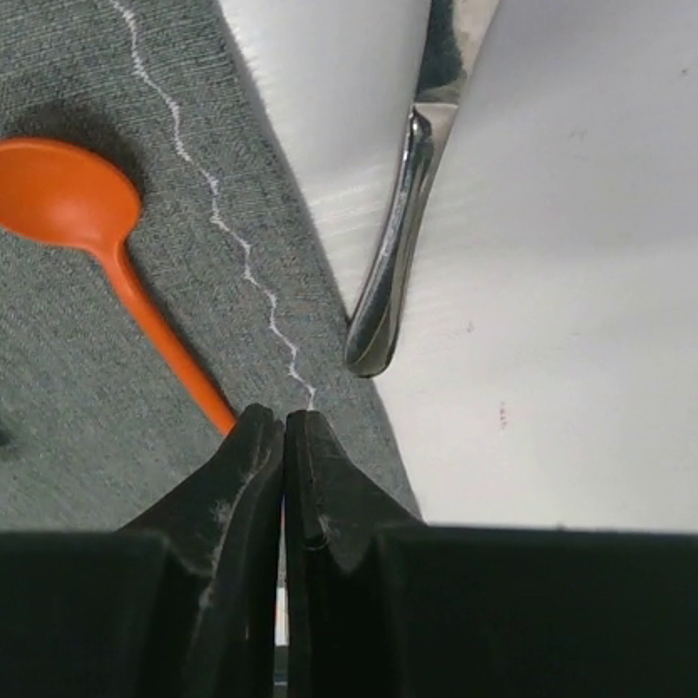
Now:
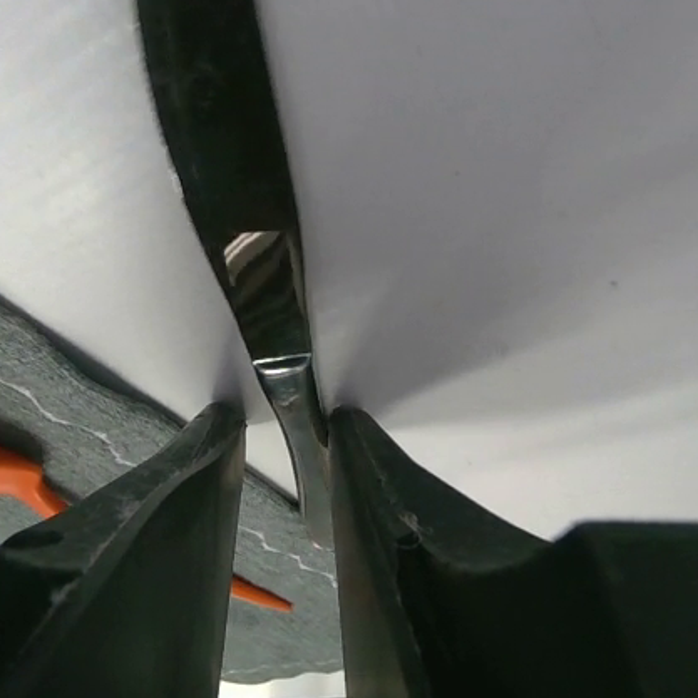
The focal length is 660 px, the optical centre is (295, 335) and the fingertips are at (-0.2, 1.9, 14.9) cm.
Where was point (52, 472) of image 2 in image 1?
[134, 236]
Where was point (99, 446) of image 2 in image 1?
[204, 196]
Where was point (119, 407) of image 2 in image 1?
[259, 135]
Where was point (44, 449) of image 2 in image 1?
[146, 197]
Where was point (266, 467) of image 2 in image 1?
[336, 255]
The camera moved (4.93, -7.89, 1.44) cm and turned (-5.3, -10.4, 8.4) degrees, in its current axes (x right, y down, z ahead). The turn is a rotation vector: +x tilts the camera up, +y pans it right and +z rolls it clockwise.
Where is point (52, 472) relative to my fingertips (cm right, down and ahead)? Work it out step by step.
In image 1: (134, 236)
Lens distortion: small
Corrected for the turn = (134, 236) rotated by (5.3, 10.4, -8.4) degrees = (238, 192)
Shift in y = 192 − 472 = -280 px
Pixels from centre = 192 − 335 = -143 px
Depth = (focal length × move down − pixels from centre × move ahead) / shift = (660 × (-7.89) − (-143) × 1.44) / (-280) = (-5207.4 − (-205.92)) / (-280) = -5001.48 / (-280) = 17.9 cm
Right of the camera = (x − centre x) × depth / focal length = (52 − 295) × 17.9 / 660 = -6.6 cm
Down from the camera = (y − centre y) × depth / focal length = (472 − 335) × 17.9 / 660 = 3.7 cm
From the fingertips = (right, down, depth) − fingertips = (-6.6, 3.7, 17.9) − (-0.2, 1.9, 14.9) = (-6.4, 1.8, 3.0) cm
Between the fingers? no
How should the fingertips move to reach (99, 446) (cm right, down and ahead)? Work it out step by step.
In image 1: (204, 196)
Lens distortion: small
Corrected for the turn = (204, 196) rotated by (5.3, 10.4, -8.4) degrees = (299, 139)
Shift in y = 139 − 446 = -307 px
Pixels from centre = 139 − 335 = -196 px
Depth = (focal length × move down − pixels from centre × move ahead) / shift = (660 × (-7.89) − (-196) × 1.44) / (-307) = (-5207.4 − (-282.24)) / (-307) = -4925.16 / (-307) = 16.0 cm
Right of the camera = (x − centre x) × depth / focal length = (99 − 295) × 16.0 / 660 = -4.8 cm
Down from the camera = (y − centre y) × depth / focal length = (446 − 335) × 16.0 / 660 = 2.7 cm
From the fingertips = (right, down, depth) − fingertips = (-4.8, 2.7, 16.0) − (-0.2, 1.9, 14.9) = (-4.6, 0.8, 1.1) cm
Between the fingers? maybe
